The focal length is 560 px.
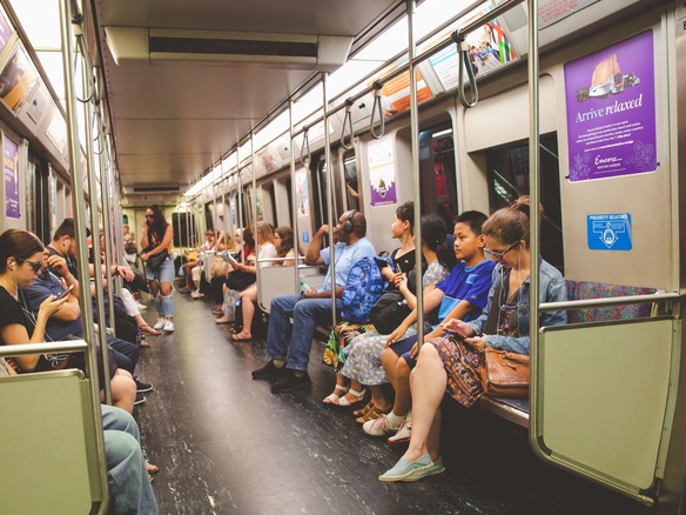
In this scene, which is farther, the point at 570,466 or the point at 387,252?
the point at 387,252

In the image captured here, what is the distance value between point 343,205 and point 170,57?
11.1ft

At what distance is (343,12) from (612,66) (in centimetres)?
155

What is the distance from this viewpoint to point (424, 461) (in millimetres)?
3042

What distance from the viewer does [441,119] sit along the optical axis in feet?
16.1

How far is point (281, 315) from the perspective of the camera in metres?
5.29

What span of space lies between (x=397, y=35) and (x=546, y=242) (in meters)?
1.91

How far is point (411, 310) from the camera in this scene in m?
3.85

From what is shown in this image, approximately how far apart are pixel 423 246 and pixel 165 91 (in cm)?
278

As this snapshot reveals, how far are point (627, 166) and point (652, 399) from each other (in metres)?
1.20

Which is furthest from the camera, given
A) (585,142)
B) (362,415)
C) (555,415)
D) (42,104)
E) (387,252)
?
(387,252)

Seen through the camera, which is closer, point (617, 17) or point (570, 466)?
point (570, 466)

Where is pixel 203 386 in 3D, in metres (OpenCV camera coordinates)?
(-1.26, 1.16, 4.95)

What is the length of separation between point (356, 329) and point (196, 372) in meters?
2.08

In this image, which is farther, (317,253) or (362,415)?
(317,253)

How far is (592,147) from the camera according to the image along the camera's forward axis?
10.5 ft

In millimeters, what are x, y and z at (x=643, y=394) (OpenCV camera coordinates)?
(1255, 575, 2449)

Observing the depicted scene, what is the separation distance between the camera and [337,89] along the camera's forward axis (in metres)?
5.81

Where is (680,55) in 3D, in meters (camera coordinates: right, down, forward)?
(1.41, -0.85, 2.46)

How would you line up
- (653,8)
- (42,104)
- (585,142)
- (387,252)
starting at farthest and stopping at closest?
(387,252) → (42,104) → (585,142) → (653,8)

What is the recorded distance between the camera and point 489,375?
2.93m

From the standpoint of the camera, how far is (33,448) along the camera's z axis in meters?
1.63

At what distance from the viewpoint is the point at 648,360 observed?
2.44 m
